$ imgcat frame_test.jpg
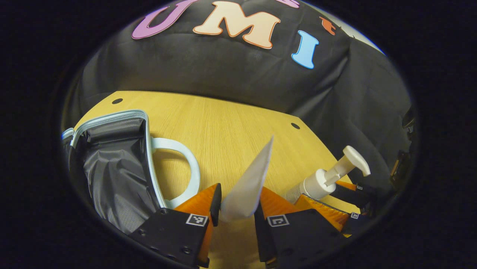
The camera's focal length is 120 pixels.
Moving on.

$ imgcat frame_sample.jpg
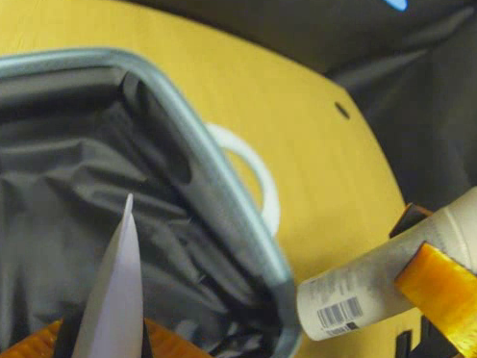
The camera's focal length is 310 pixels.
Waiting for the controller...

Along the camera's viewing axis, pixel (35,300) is 14.8 centimetres out.
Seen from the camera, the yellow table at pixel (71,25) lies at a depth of 33.9 centimetres.
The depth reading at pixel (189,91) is 39.1 centimetres.
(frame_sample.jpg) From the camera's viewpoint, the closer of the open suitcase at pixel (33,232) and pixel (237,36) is the open suitcase at pixel (33,232).
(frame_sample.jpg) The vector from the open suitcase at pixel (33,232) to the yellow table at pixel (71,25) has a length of 34.8 centimetres.
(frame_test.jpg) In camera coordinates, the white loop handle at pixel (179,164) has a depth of 20.9 centimetres.
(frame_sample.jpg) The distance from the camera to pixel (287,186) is 40.9 centimetres.
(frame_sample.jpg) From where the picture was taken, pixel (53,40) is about 30.2 centimetres away.
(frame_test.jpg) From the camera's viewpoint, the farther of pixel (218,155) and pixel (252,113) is pixel (252,113).
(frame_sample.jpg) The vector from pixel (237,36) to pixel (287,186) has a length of 39.1 centimetres.
